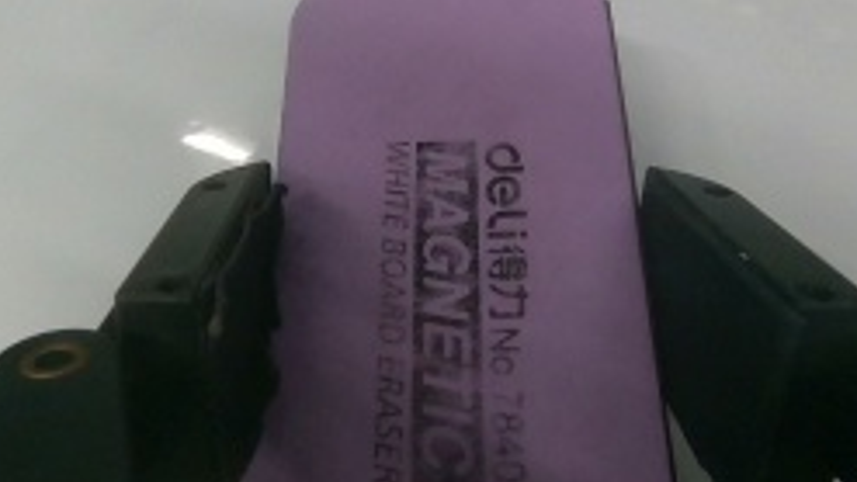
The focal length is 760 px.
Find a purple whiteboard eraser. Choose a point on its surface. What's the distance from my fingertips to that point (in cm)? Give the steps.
Where the fingertips would meet: at (440, 230), depth ≈ 11.2 cm
Purple whiteboard eraser: at (459, 480), depth ≈ 7.7 cm
Forward = object depth − fingertip depth = 7.7 − 11.2 = -3.5 cm
Right of the fingertips ≈ -0.1 cm
Down from the fingertips ≈ 2.4 cm
Total distance = √(forward² + right² + down²) = √((-3.5)² + (-0.1)² + 2.4²) = 4.2 cm
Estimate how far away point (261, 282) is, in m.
0.084
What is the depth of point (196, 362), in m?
0.069
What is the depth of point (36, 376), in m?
0.063
